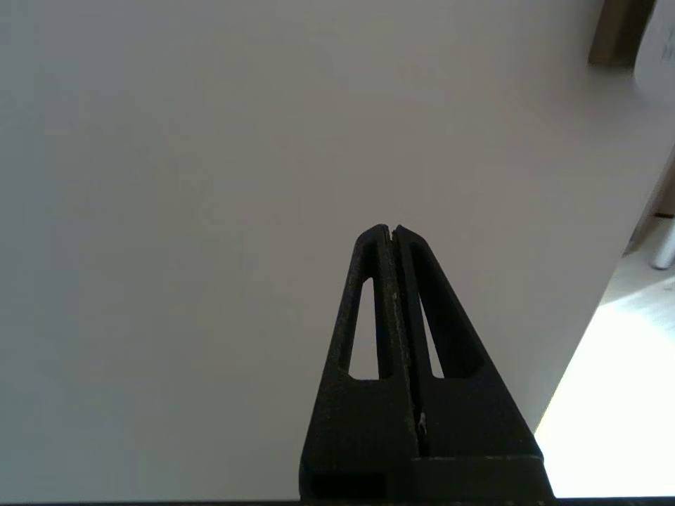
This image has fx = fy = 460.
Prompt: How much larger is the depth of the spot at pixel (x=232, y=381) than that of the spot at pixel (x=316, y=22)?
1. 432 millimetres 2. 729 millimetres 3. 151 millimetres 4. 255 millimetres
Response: 4

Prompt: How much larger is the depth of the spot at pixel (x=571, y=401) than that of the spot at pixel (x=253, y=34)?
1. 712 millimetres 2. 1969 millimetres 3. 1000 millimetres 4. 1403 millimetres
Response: 1

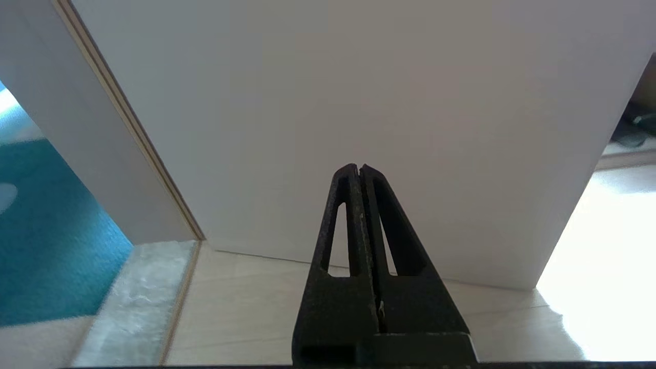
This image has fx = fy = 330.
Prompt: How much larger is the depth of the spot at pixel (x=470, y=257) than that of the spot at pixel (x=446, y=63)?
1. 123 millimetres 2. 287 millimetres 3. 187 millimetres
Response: 2

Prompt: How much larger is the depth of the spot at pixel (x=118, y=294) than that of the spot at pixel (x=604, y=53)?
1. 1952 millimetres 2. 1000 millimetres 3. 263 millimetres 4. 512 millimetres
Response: 4

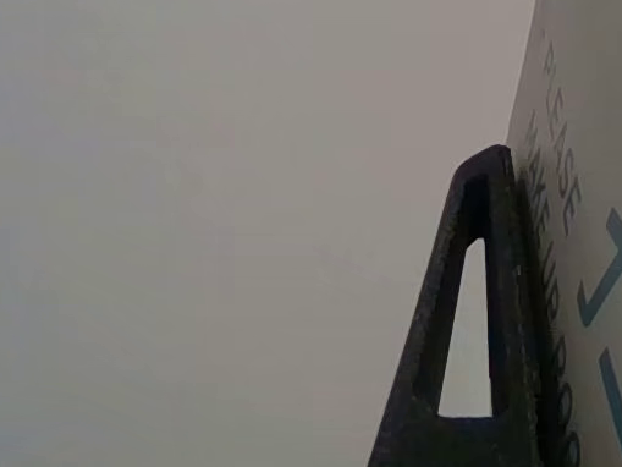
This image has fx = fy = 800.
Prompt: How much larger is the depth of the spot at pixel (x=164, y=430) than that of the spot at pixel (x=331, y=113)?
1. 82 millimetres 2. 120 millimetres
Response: 2

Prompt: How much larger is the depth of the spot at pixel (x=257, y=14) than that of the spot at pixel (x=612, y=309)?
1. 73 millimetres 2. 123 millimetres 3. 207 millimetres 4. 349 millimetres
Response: 4

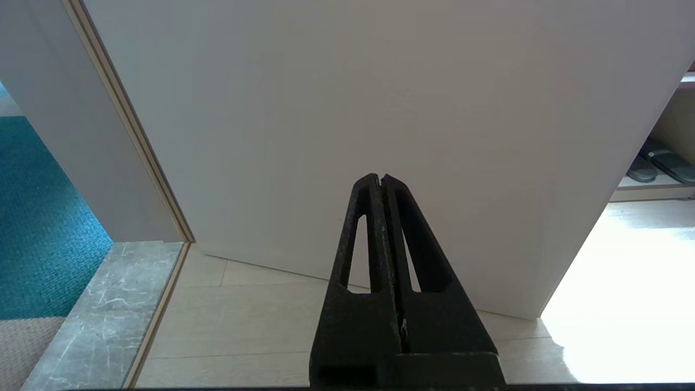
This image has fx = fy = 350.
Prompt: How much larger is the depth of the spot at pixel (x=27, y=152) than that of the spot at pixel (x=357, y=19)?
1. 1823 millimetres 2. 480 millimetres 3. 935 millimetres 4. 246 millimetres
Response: 3

